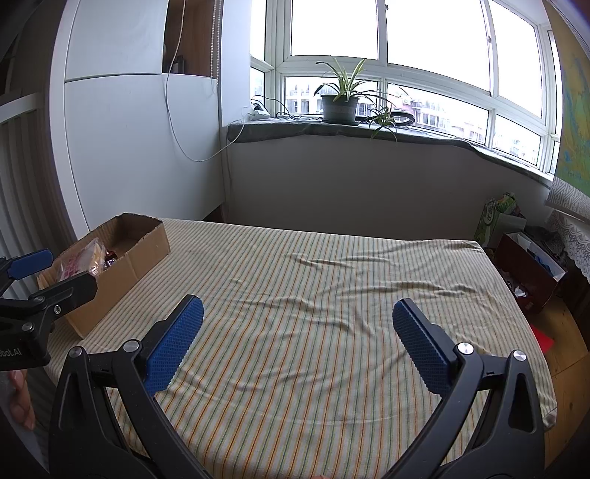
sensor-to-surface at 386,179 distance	747 mm.
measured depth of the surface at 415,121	1246 mm.
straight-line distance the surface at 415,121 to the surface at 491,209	904 mm.
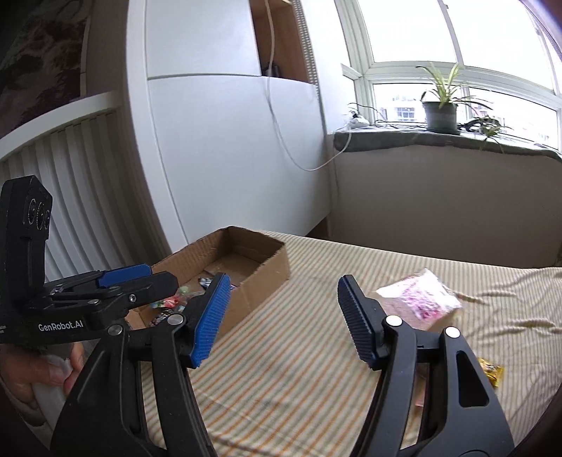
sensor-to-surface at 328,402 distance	153 mm.
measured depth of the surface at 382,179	697 mm.
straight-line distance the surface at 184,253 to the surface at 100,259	215 mm.
